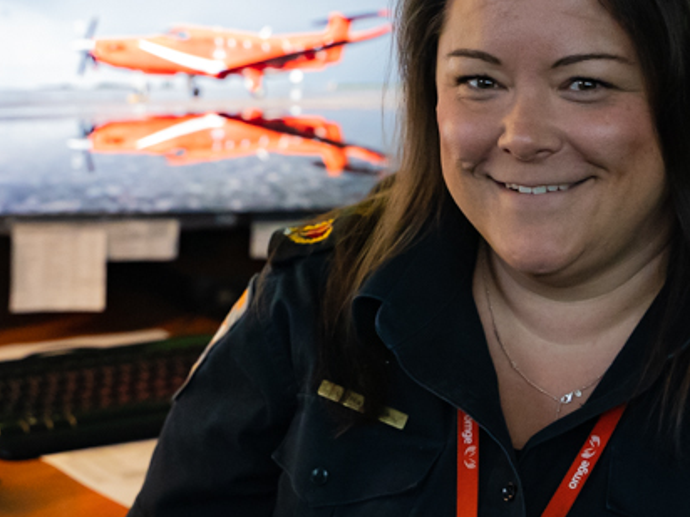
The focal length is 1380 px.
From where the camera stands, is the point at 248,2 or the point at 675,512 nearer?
the point at 675,512

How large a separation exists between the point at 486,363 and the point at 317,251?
0.19 m

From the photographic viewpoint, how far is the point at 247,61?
1.60 m

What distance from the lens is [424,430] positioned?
1.07 metres

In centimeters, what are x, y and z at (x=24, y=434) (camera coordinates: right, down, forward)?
(-31, 17, 133)

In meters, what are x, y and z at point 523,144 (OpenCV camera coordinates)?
(0.13, -0.08, 1.02)

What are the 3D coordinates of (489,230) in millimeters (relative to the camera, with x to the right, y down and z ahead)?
(114, -23, 1083)

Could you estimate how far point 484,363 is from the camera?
3.57 feet

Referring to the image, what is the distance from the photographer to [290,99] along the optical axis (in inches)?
64.3

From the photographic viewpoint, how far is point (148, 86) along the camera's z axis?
62.1 inches

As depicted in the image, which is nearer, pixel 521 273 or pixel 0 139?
pixel 521 273

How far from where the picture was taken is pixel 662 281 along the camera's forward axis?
1.10m

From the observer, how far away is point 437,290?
3.66ft

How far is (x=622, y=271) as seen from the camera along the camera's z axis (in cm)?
110

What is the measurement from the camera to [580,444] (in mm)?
1034

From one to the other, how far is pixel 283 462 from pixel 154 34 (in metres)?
0.66

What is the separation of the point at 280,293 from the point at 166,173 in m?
0.52

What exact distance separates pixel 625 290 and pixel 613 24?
224mm

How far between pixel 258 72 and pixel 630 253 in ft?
2.13

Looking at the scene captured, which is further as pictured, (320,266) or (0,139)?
(0,139)

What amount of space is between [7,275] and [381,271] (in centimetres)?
80
